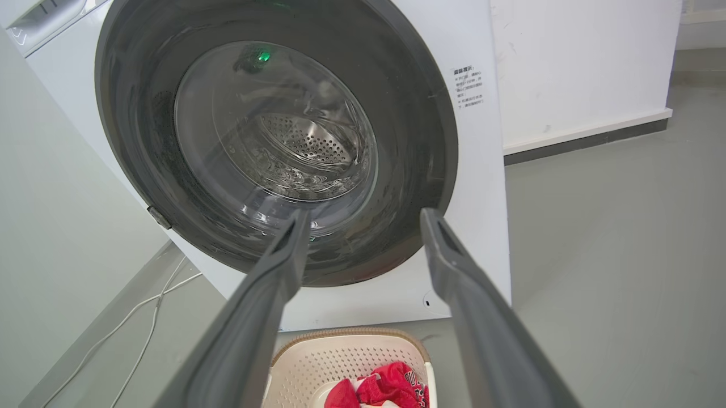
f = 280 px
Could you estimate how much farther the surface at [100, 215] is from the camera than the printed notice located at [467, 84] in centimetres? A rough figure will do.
approx. 77 centimetres
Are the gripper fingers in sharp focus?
No, they look blurry.
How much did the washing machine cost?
I can't tell its price from the photo.
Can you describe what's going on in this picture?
A white front-loading washing machine with a large dark-rimmed round door stands on a grey floor, seen at a tilt. In front of it is a pale perforated basket holding some red and white fabric. Two blurry dark gripper fingers reach in from the bottom of the view, and thin white cables lie on the floor to the left.
